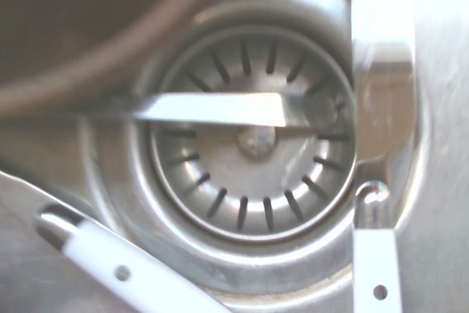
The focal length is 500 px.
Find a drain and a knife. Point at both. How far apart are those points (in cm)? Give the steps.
Drain: pixel (258, 184), depth ≈ 20.0 cm
Knife: pixel (120, 265), depth ≈ 14.7 cm
Offset across the image ≈ 4.2 cm
Depth offset = 20.0 - 14.7 = 5.3 cm
Straight-line distance = sqrt(offset across the image^2 + depth offset^2) = sqrt(4.2^2 + 5.3^2) = 6.8 cm
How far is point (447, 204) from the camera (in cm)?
17.3
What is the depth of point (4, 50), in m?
0.155
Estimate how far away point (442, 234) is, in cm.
17.3
